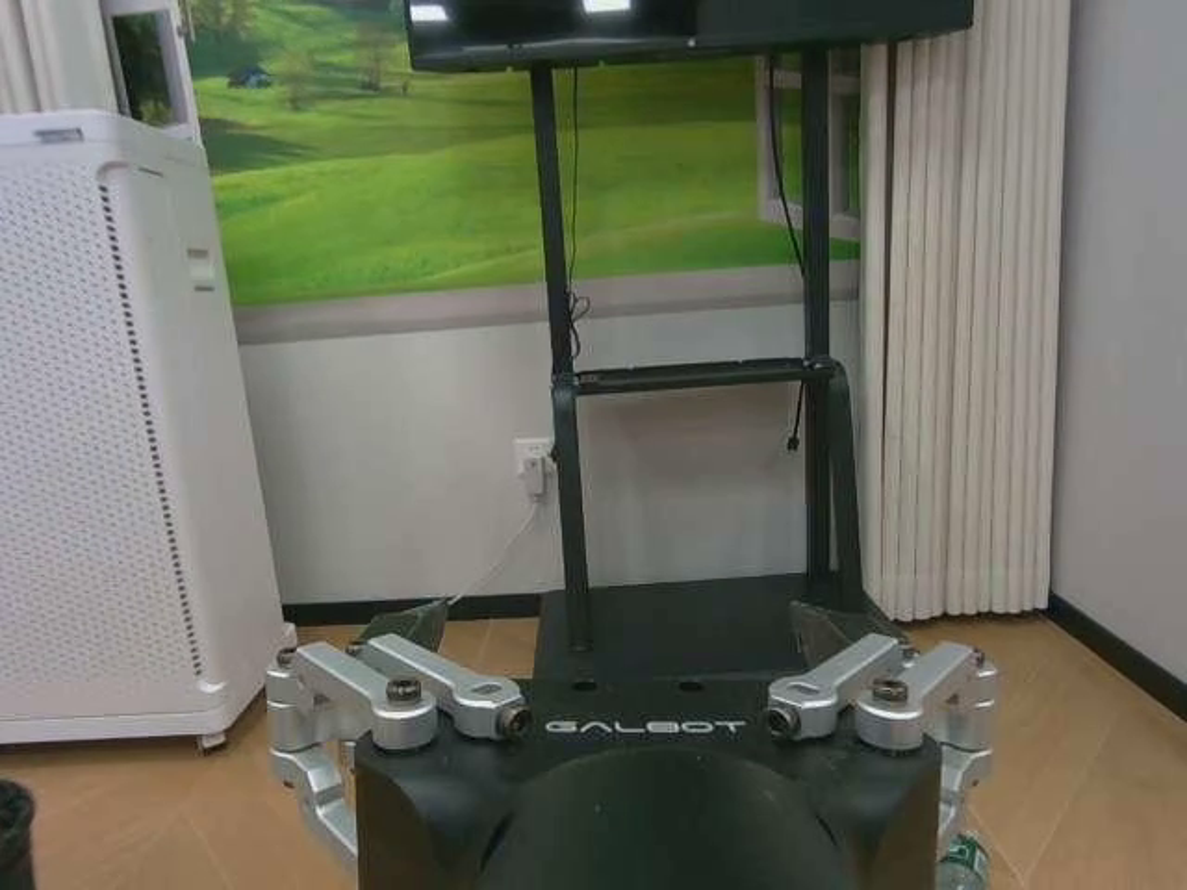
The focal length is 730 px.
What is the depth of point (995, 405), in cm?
144.0
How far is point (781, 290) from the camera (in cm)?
155.5
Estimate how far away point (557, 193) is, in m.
1.393
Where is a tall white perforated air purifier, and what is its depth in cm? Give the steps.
Location: (141, 629)
Opposite edges: (145, 127), (145, 735)
Size in the image = 735 − 127 = 608 px
Physical size ≈ 100.6 cm
Distance = focal length × physical size / size in the image = 730 × 100.6 / 608 = 120.8 cm
